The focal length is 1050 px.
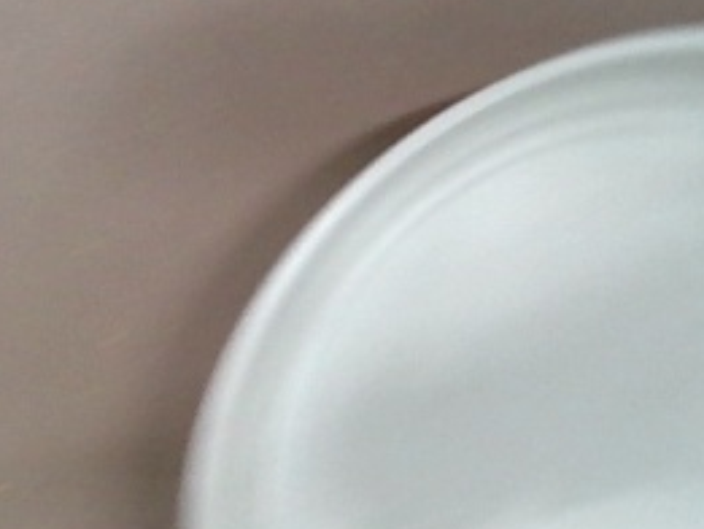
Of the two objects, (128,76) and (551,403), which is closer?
(128,76)

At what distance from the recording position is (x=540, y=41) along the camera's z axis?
212mm

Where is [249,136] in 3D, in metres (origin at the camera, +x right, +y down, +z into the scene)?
(-0.020, -0.025, 0.209)

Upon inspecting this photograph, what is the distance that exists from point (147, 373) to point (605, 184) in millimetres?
103

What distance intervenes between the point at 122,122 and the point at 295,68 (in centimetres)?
3.5

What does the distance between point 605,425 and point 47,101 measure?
0.449ft

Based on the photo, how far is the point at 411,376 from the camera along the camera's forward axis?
22.1 centimetres

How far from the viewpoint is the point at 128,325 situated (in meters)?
0.21

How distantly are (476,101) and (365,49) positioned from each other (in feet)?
0.11

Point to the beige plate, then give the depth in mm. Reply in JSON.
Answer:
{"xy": [694, 309], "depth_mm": 228}

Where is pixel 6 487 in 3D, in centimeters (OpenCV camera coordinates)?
(-7.4, 4.8, 22.1)

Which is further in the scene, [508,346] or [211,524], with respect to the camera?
[508,346]

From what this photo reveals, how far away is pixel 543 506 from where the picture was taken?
23.5cm

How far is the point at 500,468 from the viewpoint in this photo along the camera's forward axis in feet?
0.76

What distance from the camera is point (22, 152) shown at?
20.4 centimetres

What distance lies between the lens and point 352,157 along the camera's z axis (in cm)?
21.3

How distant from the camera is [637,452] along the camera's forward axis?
0.23 metres
